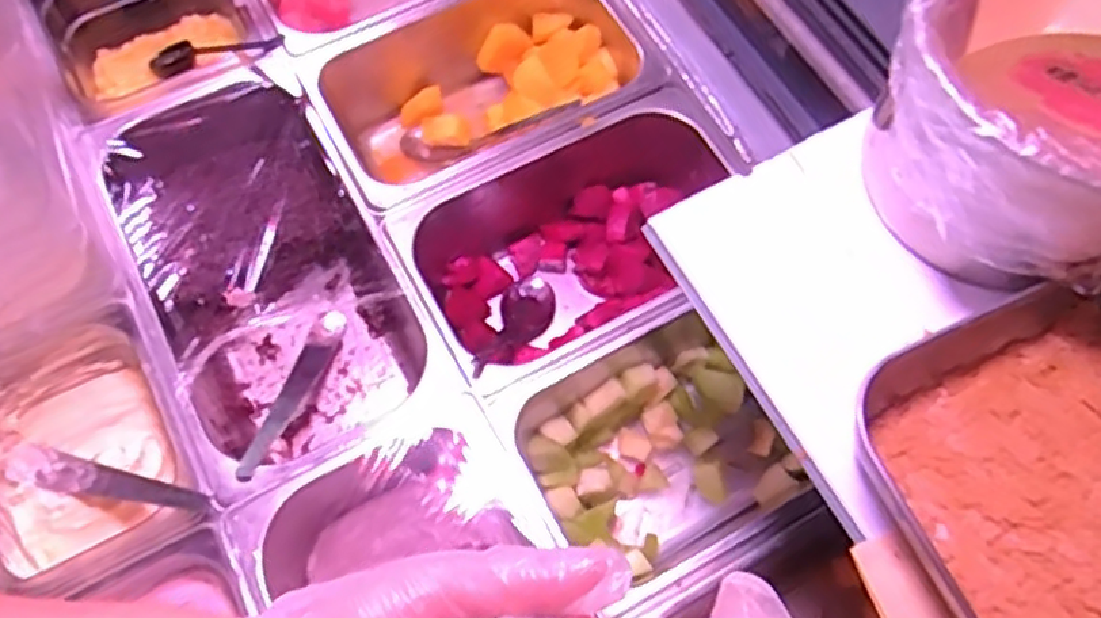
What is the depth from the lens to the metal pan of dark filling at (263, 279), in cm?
64.3
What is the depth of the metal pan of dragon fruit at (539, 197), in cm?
64.8
